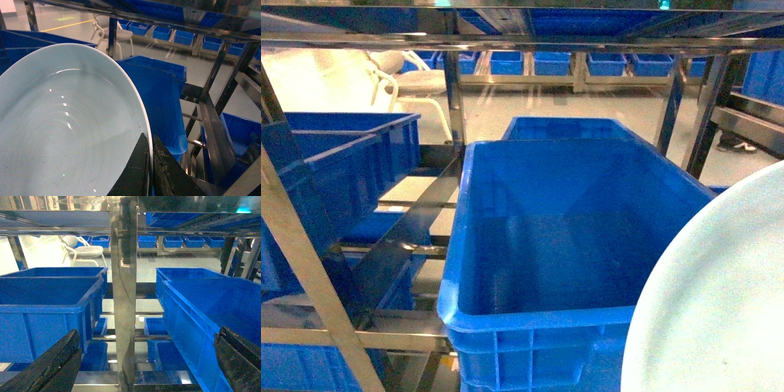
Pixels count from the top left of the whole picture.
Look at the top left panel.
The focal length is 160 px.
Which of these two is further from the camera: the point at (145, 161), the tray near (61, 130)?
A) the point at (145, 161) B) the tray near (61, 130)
B
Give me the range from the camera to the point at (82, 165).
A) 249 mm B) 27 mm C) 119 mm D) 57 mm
C
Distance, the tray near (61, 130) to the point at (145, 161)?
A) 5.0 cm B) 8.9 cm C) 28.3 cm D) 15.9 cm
B
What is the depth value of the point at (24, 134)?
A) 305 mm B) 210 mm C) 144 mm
C
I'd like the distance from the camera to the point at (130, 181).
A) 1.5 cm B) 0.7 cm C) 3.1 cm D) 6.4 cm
D
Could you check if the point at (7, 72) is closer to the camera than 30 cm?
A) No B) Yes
B
